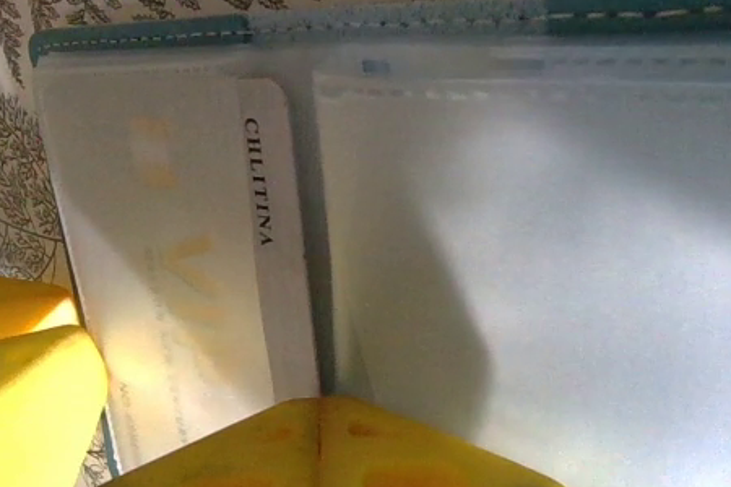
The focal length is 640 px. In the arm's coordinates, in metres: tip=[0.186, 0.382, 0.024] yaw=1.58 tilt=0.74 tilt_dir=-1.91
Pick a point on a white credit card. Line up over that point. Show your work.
White credit card: pixel (169, 164)
Going straight down, the gripper lands at: (356, 403)
Error right in the picture ≈ -0.028 m
Error up in the picture ≈ 0.037 m
Picture right, in the arm's axes = (cos(yaw), sin(yaw)) = (cos(1.58), sin(1.58)) = (-0.009, 1.000)
Picture up, in the arm's axes = (-sin(yaw), cos(yaw)) = (-1.000, -0.009)
Move = error right * picture right + error up * picture up = -0.028 * (-0.009, 1.000) + 0.037 * (-1.000, -0.009) = (-0.037, -0.028) m
Target = tip + move = (0.186, 0.382) + (-0.037, -0.028) = (0.149, 0.354) m
Distance to move = sqrt((-0.037)^2 + (-0.028)^2) = 0.046 m
Lined up before moving (within 0.02 m)? 0.046 >= 0.02, so no
